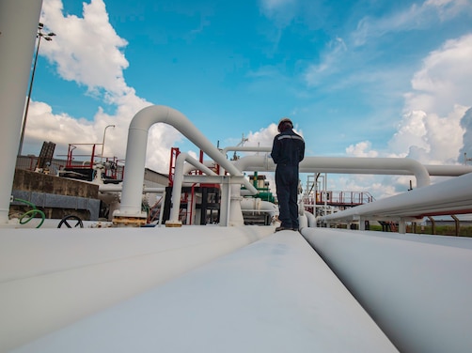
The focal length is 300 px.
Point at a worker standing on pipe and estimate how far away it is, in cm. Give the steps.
Location: (288, 173)
Edges: (287, 117), (288, 229)
Size in pixels = √((288 − 287)² + (229 − 117)²) = 112 px
Actual size ≈ 173.5 cm
Distance from the camera = focal length × actual size ÷ size in pixels = 300 × 173.5 ÷ 112 = 464.7 cm
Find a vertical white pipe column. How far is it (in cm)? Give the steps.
Location: (225, 203)
Edges: (223, 225), (227, 176)
Size in pixels = √((227 − 223)² + (225 − 176)²) = 49 px
Actual size ≈ 80.5 cm
Distance from the camera = focal length × actual size ÷ size in pixels = 300 × 80.5 ÷ 49 = 492.9 cm
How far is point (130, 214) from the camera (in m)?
2.988
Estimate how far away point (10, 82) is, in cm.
222.8
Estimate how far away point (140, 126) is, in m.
3.066
